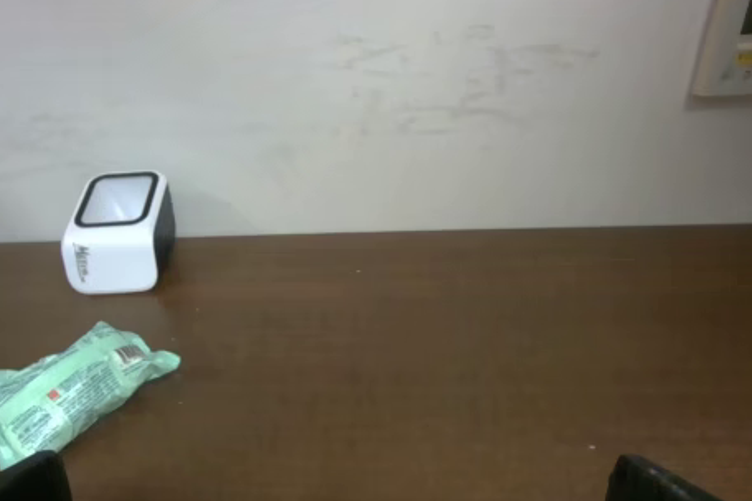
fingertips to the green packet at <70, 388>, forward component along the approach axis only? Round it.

19 cm

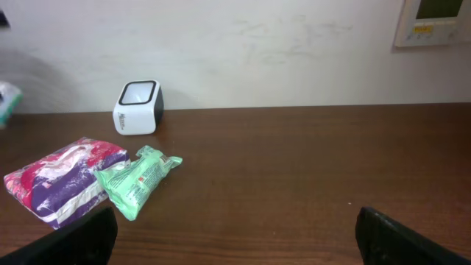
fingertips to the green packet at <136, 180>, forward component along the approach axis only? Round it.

19 cm

